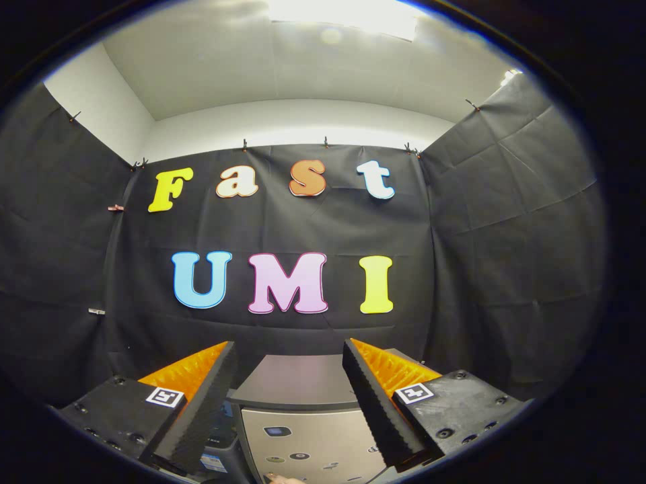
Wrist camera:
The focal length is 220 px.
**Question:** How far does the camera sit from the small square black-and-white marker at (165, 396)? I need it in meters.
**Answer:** Approx. 0.048 m.

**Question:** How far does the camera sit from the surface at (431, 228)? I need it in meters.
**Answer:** Approx. 1.068 m.

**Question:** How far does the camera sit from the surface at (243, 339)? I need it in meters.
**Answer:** Approx. 0.823 m.

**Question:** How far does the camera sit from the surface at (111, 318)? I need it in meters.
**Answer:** Approx. 0.694 m.

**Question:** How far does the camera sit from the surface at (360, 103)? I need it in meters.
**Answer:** Approx. 1.691 m.

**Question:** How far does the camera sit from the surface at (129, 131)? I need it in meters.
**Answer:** Approx. 1.075 m.

